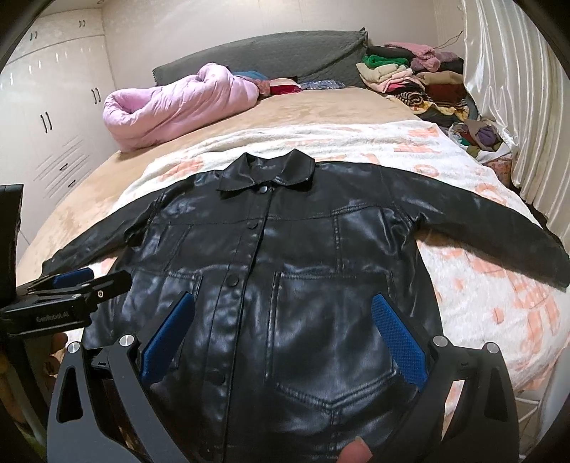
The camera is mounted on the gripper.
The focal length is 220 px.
Depth estimate for the rolled pink duvet at (177, 106), please. [cm] No need to be exact.

85

Depth estimate for the point at (409, 305), please. [cm] No need to be exact.

19

Depth estimate for the point at (351, 51), please. [cm] No need to be exact.

140

Depth estimate for the point at (192, 336), please. [cm] No need to be exact.

21

Depth estimate for the point at (405, 322), please. [cm] No need to be exact.

8

Depth estimate for the point at (196, 394), please. [cm] No need to be exact.

16

Would you say the point at (154, 105) or the point at (364, 281) is farther from the camera?

point at (154, 105)

